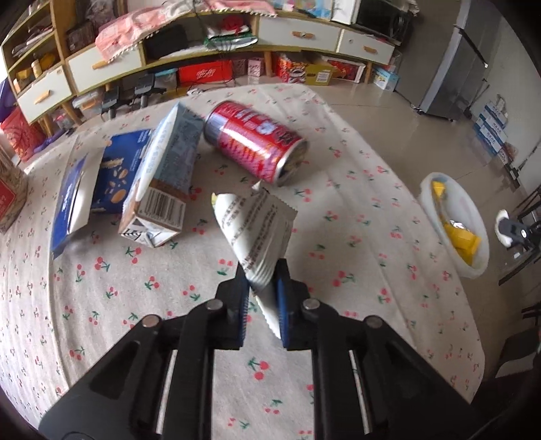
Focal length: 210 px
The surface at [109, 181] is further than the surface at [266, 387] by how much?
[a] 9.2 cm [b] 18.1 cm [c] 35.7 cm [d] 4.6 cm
d
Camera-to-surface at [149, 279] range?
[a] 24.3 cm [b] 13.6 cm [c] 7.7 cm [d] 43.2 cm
b
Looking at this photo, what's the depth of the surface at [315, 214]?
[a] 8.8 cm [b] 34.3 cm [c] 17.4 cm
c
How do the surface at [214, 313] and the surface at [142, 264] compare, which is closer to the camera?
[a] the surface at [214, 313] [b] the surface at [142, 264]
a
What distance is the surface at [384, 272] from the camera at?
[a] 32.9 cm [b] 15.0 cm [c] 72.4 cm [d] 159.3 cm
b
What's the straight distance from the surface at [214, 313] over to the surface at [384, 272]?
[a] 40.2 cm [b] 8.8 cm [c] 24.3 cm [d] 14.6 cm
d
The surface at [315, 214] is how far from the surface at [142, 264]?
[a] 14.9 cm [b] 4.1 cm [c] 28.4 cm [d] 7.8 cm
a
